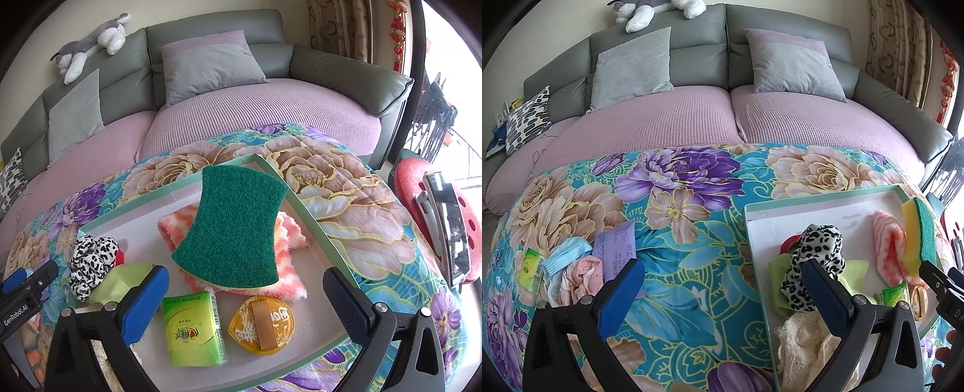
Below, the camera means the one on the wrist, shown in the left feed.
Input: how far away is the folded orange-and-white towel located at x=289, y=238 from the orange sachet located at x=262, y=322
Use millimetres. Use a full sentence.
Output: Taking depth into account, the orange sachet located at x=262, y=322 and the folded orange-and-white towel located at x=289, y=238 are 73 millimetres apart.
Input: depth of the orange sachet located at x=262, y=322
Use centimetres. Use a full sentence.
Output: In camera coordinates, the orange sachet located at x=262, y=322 has a depth of 12.6 centimetres.
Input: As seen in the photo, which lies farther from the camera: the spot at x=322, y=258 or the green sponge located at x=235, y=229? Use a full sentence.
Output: Of the spot at x=322, y=258 and the green sponge located at x=235, y=229, the camera is farther from the spot at x=322, y=258.
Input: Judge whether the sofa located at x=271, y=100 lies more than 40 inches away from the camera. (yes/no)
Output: no
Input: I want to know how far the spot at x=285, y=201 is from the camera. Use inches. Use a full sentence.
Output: In this image, the depth of the spot at x=285, y=201 is roughly 8.0 inches.
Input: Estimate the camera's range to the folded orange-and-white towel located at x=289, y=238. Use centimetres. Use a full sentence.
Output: The folded orange-and-white towel located at x=289, y=238 sits 15.3 centimetres from the camera.
